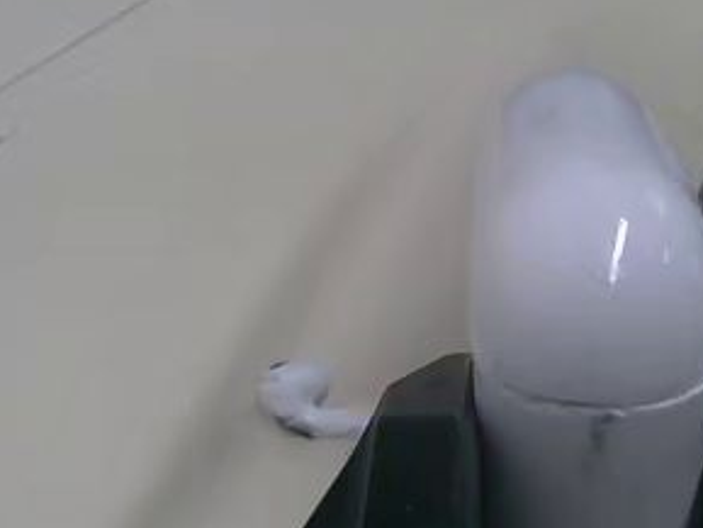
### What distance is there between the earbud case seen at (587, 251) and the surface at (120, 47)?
The distance of the earbud case seen at (587, 251) from the surface at (120, 47) is about 353 millimetres.

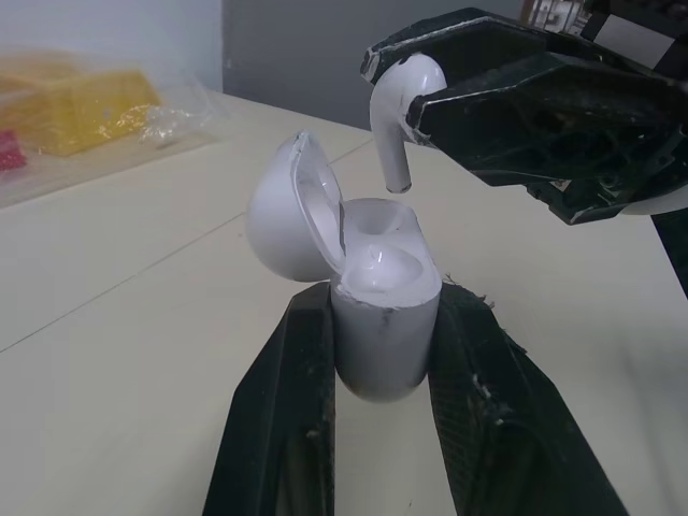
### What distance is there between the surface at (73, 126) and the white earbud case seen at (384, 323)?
The distance of the surface at (73, 126) from the white earbud case seen at (384, 323) is about 503 millimetres.

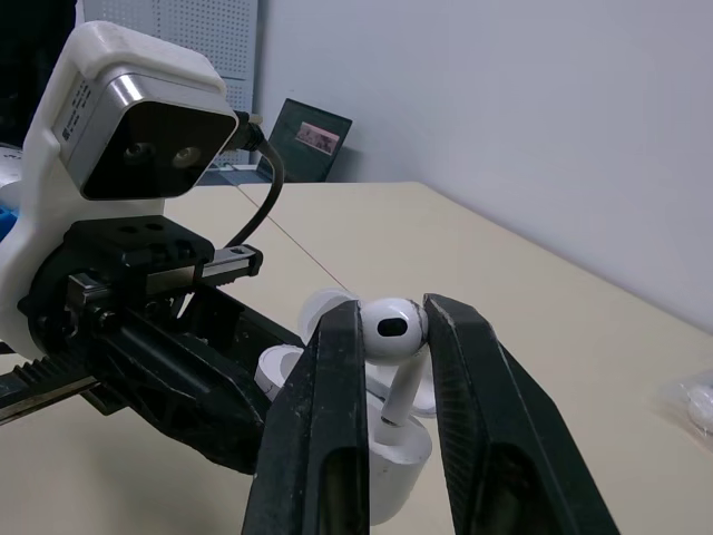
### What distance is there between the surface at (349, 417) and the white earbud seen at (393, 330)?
The distance of the surface at (349, 417) from the white earbud seen at (393, 330) is about 33 millimetres.

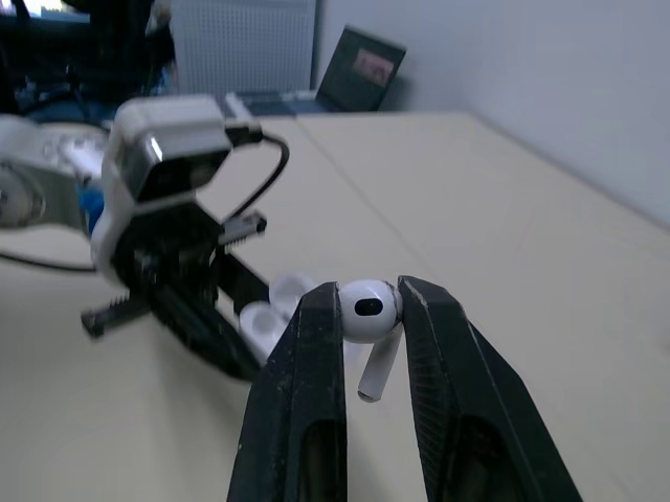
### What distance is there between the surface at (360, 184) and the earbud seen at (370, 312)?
The distance of the surface at (360, 184) from the earbud seen at (370, 312) is about 486 millimetres.

